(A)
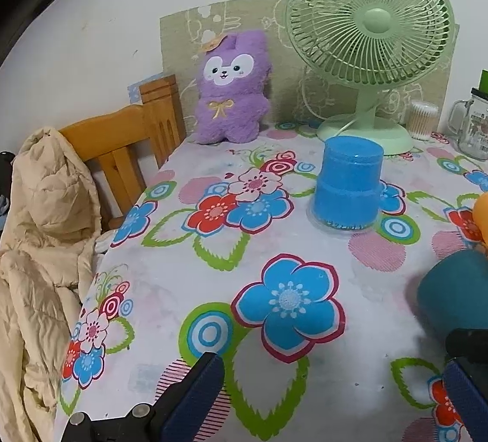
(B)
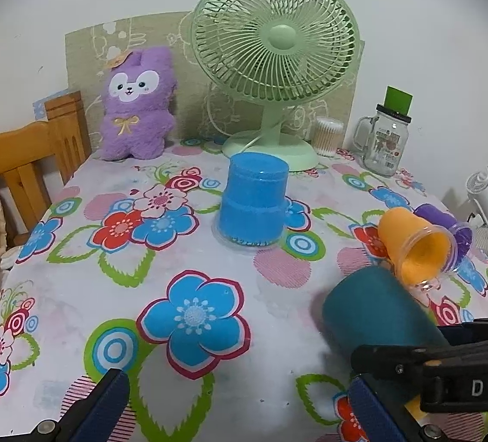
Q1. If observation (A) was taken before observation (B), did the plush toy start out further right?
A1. yes

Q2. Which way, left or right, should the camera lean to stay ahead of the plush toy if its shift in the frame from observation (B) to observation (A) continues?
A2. right

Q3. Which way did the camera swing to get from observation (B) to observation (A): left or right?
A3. left

